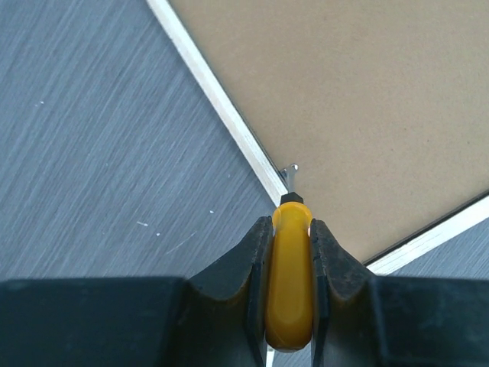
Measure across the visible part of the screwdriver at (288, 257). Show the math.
Physical size ~ 1.1 cm
Endpoints: (271, 257), (311, 259)
Apparent size = sqrt((311 - 271)**2 + (259 - 257)**2) = 40 px
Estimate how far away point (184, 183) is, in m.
0.298
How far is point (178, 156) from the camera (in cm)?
29.6
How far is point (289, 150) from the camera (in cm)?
27.8
